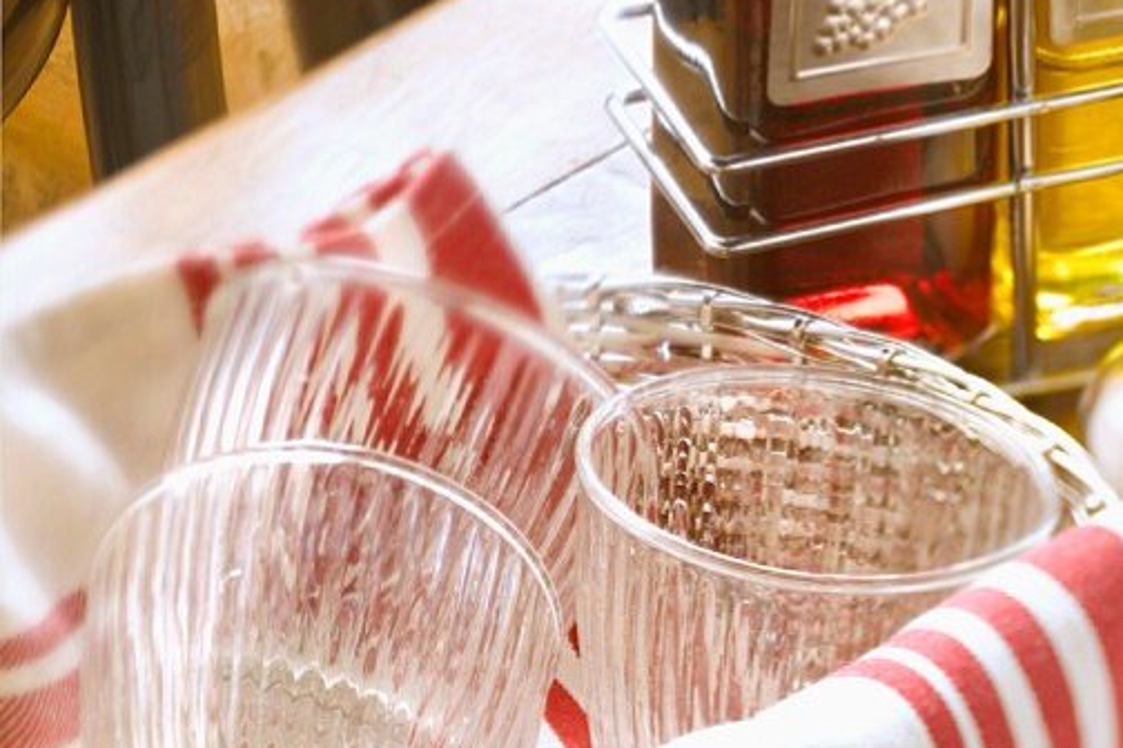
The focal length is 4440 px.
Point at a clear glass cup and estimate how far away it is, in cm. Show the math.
Pixel: (778, 535)
Opposite edges: (582, 619), (1023, 432)
Size in the image = √((1023 - 582)² + (619 - 432)²) = 479 px
True size ≈ 7.5 cm
Depth = focal length × true size / size in the image = 4440 × 7.5 / 479 = 69.5 cm
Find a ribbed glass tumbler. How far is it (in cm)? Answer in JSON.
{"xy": [308, 677], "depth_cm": 65.8}
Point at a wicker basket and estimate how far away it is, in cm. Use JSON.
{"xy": [858, 350], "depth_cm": 71.0}
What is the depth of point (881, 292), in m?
0.771
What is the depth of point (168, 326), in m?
0.725
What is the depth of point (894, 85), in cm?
74.3
